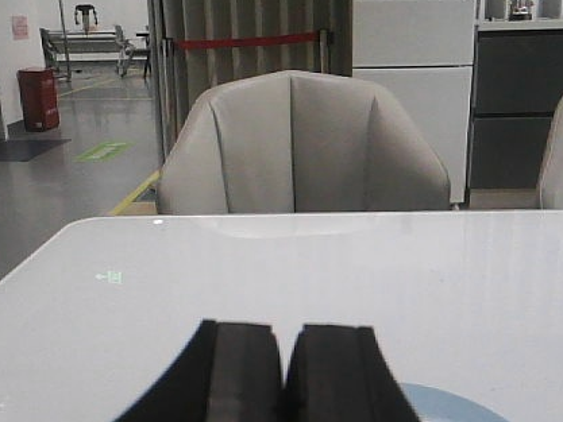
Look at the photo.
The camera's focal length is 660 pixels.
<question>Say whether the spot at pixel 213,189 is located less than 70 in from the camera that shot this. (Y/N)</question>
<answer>Y</answer>
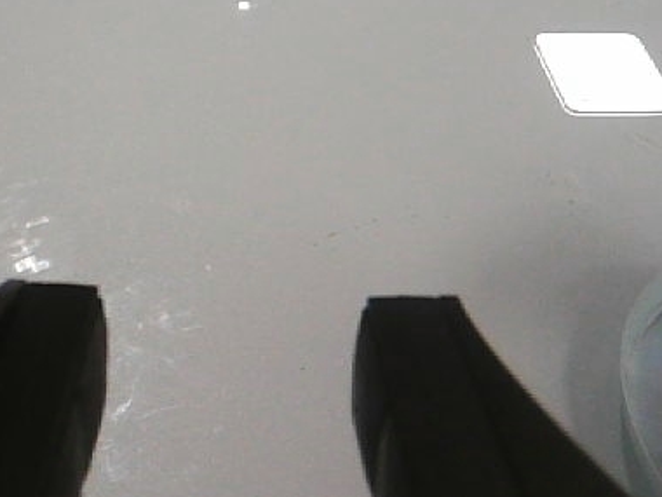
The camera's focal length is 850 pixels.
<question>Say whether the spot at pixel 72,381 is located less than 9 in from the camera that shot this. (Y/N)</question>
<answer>Y</answer>
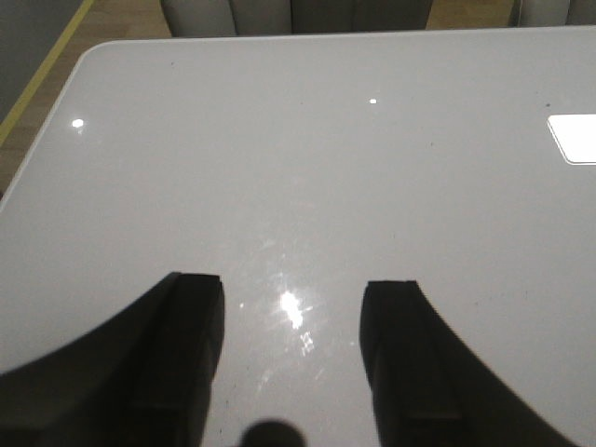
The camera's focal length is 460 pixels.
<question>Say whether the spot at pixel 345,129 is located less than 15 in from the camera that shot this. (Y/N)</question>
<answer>N</answer>
